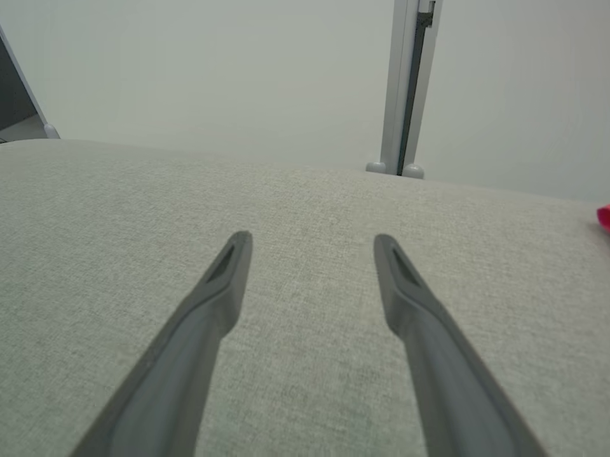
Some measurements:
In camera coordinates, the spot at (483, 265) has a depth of 19.0 cm.
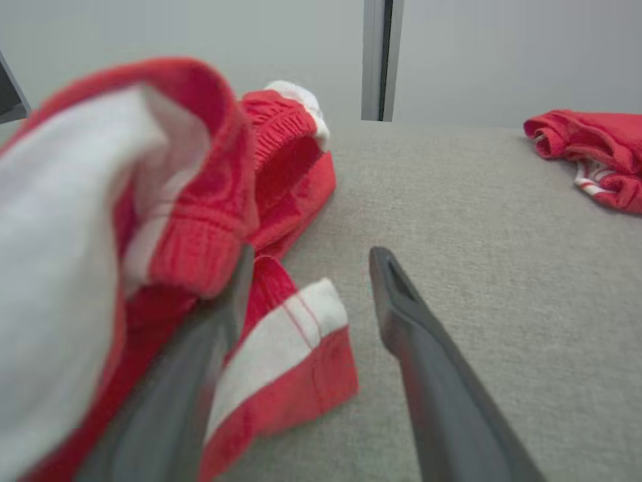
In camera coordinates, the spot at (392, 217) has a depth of 22.0 cm.
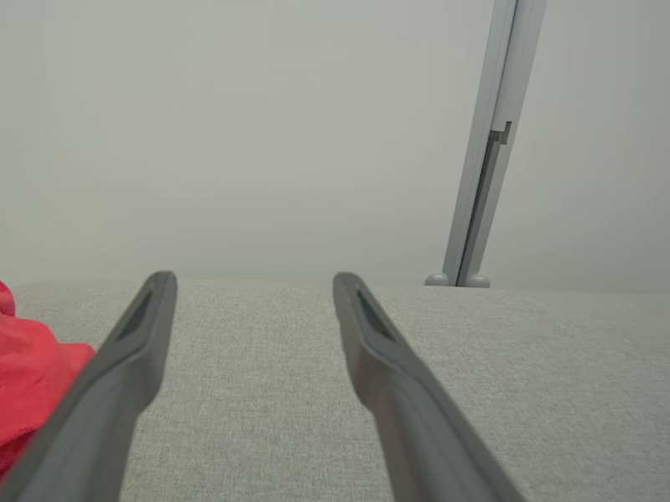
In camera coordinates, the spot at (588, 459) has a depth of 25.1 cm.
